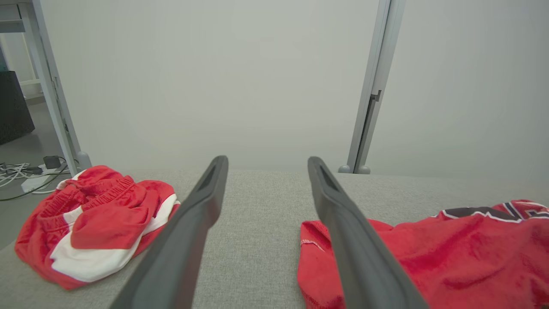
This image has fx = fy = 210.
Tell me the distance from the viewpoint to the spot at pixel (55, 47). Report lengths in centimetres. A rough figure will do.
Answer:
Looking through the camera, the spot at pixel (55, 47) is about 60 centimetres away.
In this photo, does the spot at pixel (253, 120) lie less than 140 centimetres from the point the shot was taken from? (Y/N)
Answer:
Y
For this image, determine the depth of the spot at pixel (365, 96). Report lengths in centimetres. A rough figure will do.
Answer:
Seen from the camera, the spot at pixel (365, 96) lies at a depth of 65 centimetres.
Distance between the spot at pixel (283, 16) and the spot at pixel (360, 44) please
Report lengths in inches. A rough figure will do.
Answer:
distance from the spot at pixel (283, 16) to the spot at pixel (360, 44) is roughly 9 inches
